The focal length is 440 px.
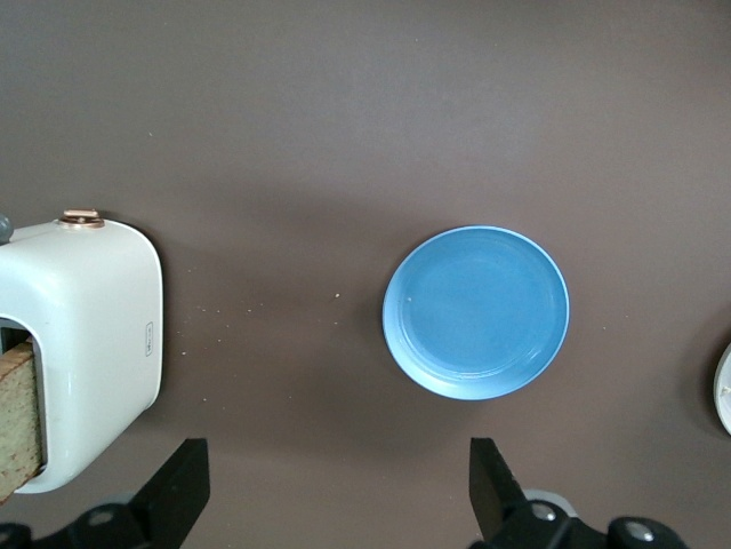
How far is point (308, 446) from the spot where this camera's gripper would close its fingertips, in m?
0.424

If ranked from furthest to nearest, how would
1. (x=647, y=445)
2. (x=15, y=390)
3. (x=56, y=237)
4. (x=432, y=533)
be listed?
(x=432, y=533) → (x=647, y=445) → (x=56, y=237) → (x=15, y=390)

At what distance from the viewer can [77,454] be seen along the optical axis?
386 mm

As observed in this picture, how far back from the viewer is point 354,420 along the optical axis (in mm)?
543

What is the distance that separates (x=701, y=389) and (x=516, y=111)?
1.281 ft

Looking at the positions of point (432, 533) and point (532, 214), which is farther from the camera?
point (432, 533)

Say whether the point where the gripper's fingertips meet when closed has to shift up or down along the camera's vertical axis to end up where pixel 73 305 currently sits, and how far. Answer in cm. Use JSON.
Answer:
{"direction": "up", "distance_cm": 4.1}

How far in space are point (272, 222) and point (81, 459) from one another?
0.933 feet

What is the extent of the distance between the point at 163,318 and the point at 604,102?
1.734ft

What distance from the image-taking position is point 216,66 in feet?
1.440

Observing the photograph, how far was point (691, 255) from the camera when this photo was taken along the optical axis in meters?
0.472

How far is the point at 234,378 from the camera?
53.3 cm

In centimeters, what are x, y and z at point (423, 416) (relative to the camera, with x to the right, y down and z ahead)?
(6.6, 16.7, 53.8)

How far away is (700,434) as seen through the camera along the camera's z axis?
530mm

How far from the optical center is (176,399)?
21.44 inches

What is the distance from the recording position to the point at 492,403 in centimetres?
53.0

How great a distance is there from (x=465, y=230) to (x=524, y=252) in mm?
67

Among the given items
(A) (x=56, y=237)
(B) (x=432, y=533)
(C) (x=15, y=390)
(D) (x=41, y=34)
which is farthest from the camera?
(B) (x=432, y=533)

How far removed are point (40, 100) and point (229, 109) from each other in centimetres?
19.7

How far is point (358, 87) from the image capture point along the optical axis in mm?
440

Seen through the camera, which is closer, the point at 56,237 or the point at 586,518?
the point at 56,237

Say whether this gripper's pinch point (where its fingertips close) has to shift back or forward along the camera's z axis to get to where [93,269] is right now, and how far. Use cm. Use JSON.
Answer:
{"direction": "forward", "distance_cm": 21.7}

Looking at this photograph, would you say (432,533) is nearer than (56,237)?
No

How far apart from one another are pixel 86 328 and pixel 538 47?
483mm

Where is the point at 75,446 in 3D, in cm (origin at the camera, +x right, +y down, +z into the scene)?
(-25.6, 14.6, 38.3)

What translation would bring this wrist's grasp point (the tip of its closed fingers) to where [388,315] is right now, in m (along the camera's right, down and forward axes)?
(0.032, -0.024, 0.318)

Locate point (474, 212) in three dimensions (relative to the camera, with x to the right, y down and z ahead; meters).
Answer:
(0.112, -0.071, 0.469)
